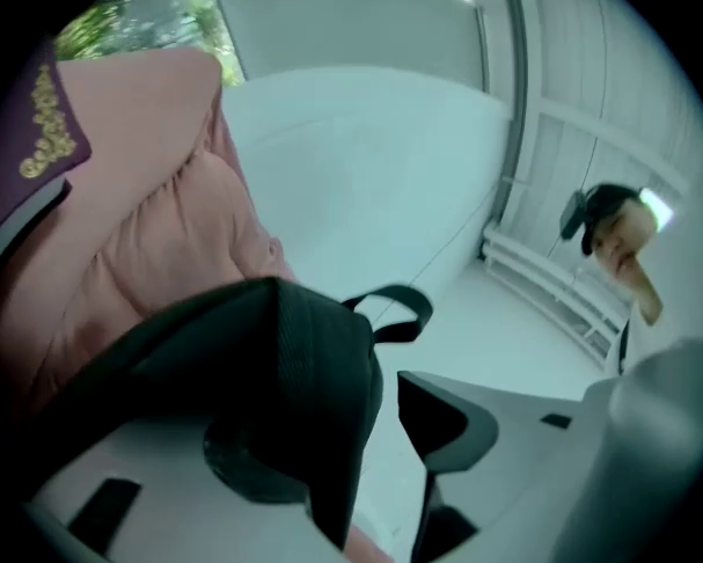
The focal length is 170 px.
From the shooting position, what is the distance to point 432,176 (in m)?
0.560

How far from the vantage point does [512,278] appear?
4.955ft

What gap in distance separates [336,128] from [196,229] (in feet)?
1.073

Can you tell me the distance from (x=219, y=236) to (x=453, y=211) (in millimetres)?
989

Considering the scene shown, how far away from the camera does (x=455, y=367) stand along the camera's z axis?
1.200 m

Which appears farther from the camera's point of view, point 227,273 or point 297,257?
point 297,257

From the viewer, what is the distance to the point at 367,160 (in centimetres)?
38.3

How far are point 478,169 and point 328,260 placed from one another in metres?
1.037

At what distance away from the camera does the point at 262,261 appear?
0.260 metres

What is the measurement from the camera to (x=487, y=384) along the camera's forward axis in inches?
42.32

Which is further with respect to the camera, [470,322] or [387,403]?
[470,322]

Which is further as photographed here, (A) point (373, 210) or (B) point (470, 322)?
(B) point (470, 322)

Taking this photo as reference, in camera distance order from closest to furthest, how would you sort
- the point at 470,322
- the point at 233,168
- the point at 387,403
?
the point at 233,168
the point at 387,403
the point at 470,322

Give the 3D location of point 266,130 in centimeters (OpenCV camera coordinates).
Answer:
(-14.3, -25.7, 22.5)

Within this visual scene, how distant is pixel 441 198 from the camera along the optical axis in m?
0.677

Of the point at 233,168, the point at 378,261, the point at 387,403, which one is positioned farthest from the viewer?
the point at 387,403

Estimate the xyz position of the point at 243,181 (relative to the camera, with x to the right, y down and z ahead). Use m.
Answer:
(-0.179, -0.168, 0.242)

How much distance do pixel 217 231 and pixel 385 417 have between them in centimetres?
143.6

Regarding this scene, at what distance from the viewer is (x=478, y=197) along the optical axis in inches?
38.60

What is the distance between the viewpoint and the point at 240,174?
9.04 inches

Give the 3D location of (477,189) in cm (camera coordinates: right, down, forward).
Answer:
(80.1, -58.8, 89.9)

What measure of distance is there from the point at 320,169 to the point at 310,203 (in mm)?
75

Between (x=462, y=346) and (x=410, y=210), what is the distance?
1.297 meters
